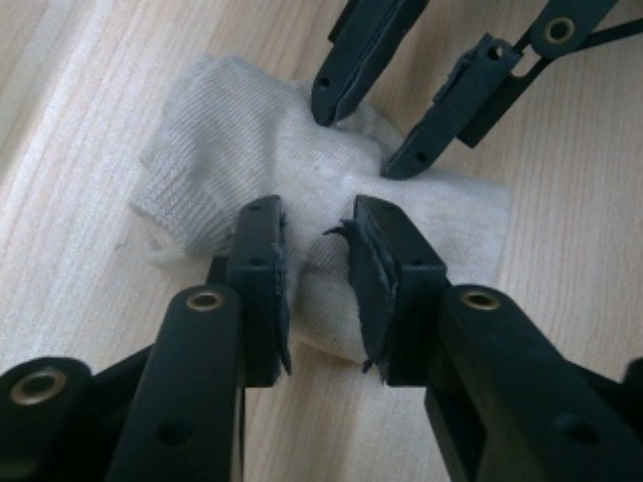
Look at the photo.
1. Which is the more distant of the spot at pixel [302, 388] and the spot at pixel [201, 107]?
the spot at pixel [302, 388]
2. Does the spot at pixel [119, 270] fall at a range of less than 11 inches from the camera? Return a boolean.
true
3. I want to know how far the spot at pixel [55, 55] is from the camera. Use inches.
5.1 inches
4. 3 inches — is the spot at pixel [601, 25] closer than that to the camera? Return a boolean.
false
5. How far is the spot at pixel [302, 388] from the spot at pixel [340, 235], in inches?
1.9 inches
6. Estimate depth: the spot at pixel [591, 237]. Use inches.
5.6 inches
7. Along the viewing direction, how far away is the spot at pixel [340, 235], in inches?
3.7 inches
